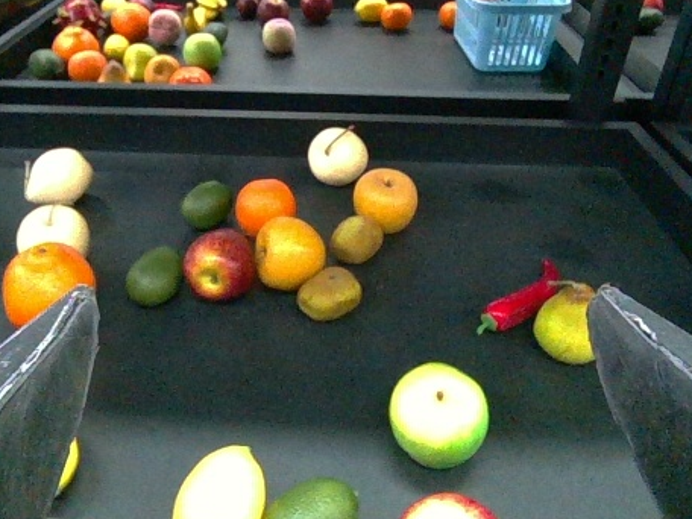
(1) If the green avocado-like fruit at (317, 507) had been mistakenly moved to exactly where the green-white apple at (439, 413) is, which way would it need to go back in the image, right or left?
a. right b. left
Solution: b
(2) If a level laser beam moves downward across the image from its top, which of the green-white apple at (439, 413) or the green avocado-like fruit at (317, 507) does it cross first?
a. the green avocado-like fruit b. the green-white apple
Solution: b
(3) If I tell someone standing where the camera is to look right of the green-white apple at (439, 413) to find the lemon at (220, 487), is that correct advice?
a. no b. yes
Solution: a
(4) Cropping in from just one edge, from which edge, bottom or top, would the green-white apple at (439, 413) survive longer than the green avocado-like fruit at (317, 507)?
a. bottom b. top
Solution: a
